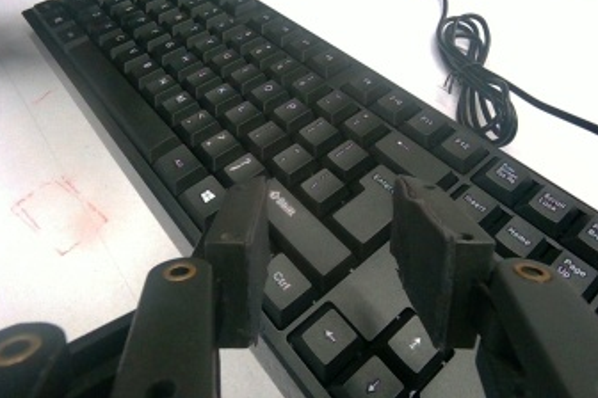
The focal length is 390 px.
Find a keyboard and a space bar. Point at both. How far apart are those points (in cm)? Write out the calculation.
Keyboard: at (230, 100), depth ~ 19.1 cm
Space bar: at (152, 135), depth ~ 18.1 cm
Offset across the image ~ 4.0 cm
Depth offset = 19.1 - 18.1 = 1.0 cm
Distance = sqrt(offset across the image**2 + depth offset**2) = sqrt(4.0**2 + 1.0**2) = 4.1 cm
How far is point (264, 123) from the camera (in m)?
0.185
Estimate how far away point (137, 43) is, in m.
0.234
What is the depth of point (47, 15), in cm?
25.4
